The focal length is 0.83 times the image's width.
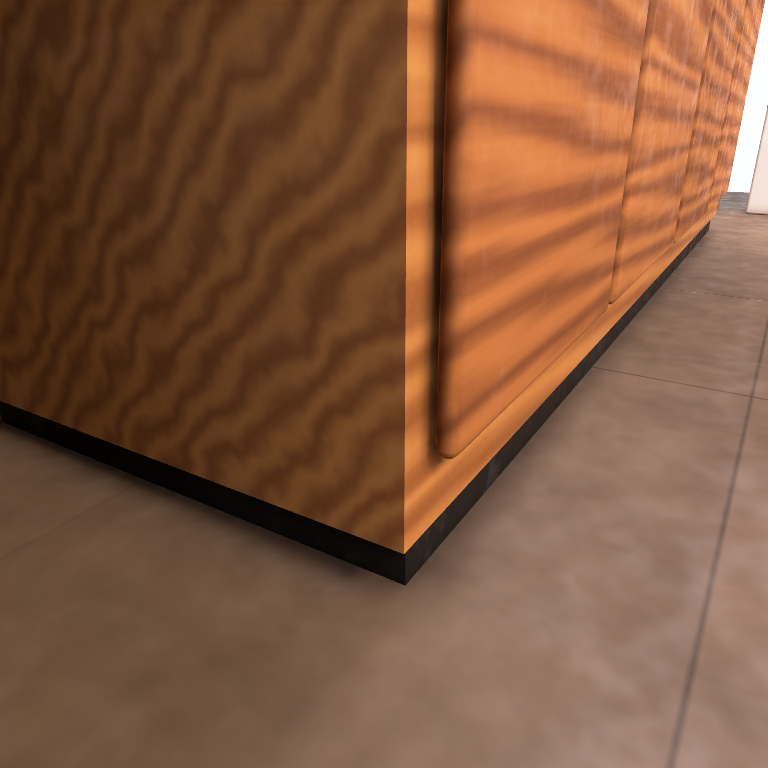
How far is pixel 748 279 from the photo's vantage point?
1487mm

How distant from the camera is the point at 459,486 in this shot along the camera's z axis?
57.6 centimetres

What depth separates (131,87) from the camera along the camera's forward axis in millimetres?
486

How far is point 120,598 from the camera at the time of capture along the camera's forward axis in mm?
531

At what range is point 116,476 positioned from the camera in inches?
27.84

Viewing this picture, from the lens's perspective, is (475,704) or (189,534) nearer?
(475,704)

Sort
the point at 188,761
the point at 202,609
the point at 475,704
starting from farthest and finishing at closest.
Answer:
1. the point at 202,609
2. the point at 475,704
3. the point at 188,761

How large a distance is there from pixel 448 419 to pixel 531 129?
0.226 meters

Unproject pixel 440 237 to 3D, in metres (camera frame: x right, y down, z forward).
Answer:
(0.039, -0.102, 0.446)

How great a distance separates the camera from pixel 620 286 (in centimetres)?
88.2

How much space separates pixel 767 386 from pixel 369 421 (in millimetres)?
716

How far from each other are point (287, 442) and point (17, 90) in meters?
0.386

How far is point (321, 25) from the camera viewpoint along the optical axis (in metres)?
0.387

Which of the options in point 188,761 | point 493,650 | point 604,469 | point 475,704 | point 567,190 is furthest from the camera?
point 604,469

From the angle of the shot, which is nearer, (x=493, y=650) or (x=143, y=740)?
(x=143, y=740)

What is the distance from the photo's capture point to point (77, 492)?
67.8 cm

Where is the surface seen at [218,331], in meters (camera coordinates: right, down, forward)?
(-0.136, -0.043, 0.527)

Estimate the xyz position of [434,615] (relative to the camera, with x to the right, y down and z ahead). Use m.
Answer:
(0.040, 0.183, 0.510)

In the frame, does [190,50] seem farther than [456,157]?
Yes

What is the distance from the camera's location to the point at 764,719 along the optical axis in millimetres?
422

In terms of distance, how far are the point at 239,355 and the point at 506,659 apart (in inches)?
12.19

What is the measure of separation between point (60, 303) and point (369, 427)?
36.4 cm

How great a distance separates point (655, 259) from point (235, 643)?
3.026 feet
